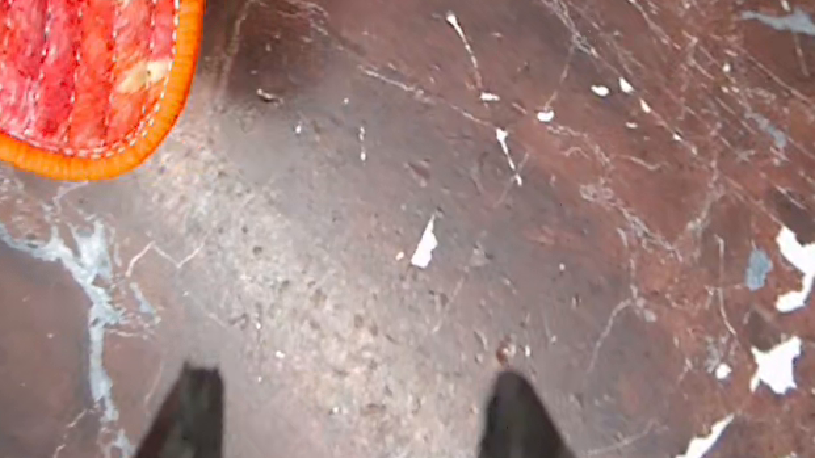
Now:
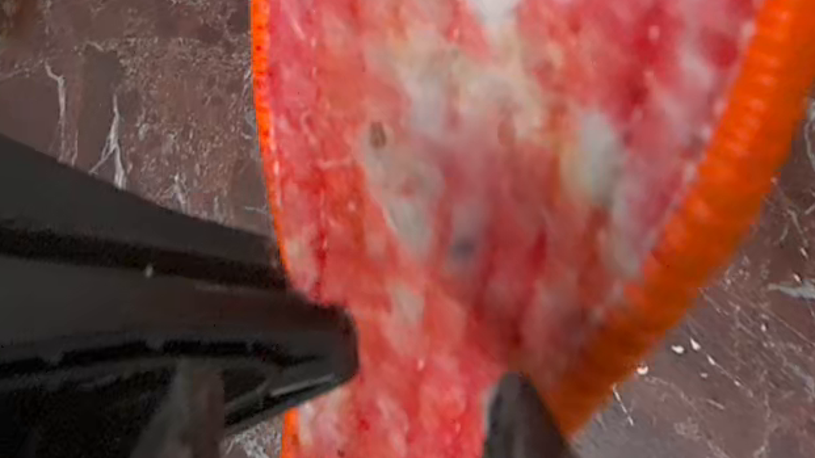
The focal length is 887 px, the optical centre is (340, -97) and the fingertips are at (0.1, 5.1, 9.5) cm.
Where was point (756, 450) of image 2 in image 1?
[689, 223]
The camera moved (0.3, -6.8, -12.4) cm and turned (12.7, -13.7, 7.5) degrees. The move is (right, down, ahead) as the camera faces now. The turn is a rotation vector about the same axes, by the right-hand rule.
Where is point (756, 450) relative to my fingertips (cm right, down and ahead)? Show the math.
Same point in image 1: (689, 223)
Lens distortion: small
Without the rotation = (689, 223) rotated by (-12.7, 13.7, -7.5) degrees = (1098, 462)
Disparity in x = 1098 - 756 = 342 px
Pixels from centre = 1098 - 340 = 758 px
Depth = (focal length * move right - pixels from centre * move ahead) / disparity = (887 * 0.3 - 758 * (-12.4)) / 342 = (266.1 - (-9399.2)) / 342 = 9665.3 / 342 = 28.3 cm
Right of the camera: about 13.3 cm
Down from the camera: about 16.3 cm
From the fingertips = (right, down, depth) - fingertips = (13.3, 16.3, 28.3) - (0.1, 5.1, 9.5) = (13.2, 11.2, 18.8) cm
Is that point where the fingertips would close? no
